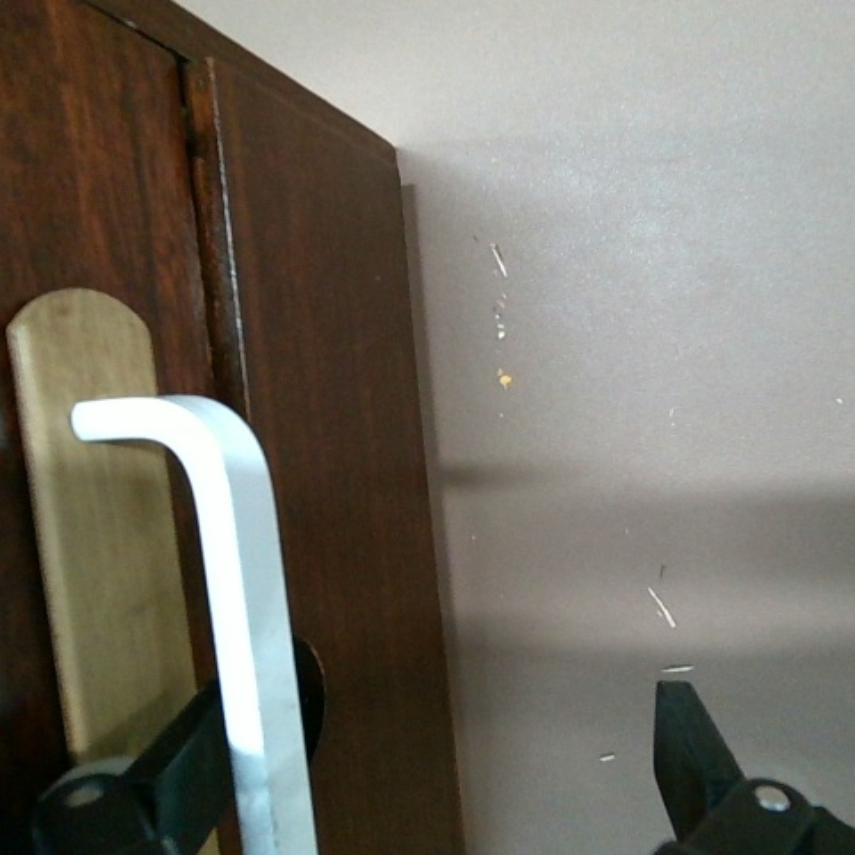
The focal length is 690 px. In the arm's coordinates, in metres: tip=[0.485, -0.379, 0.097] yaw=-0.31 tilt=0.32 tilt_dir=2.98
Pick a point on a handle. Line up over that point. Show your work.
Handle: at (252, 590)
Spot straight below the gripper: (555, 560)
Error right in the picture ~ -0.018 m
Error up in the picture ~ 0.041 m (measured in the arm's xy plane; from this camera angle, the point appears below the landing spot)
Picture right, in the arm's axes = (cos(yaw), sin(yaw)) = (cos(-0.31), sin(-0.31)) = (0.952, -0.305)
Picture up, in the arm's axes = (-sin(yaw), cos(yaw)) = (0.305, 0.952)
Move = error right * picture right + error up * picture up = -0.018 * (0.952, -0.305) + 0.041 * (0.305, 0.952) = (-0.005, 0.045) m
Target = tip + move = (0.485, -0.379) + (-0.005, 0.045) = (0.480, -0.334) m
Distance to move = sqrt((-0.005)**2 + 0.045**2) = 0.045 m
Lined up already (within 0.02 m)? 0.045 >= 0.02, so no
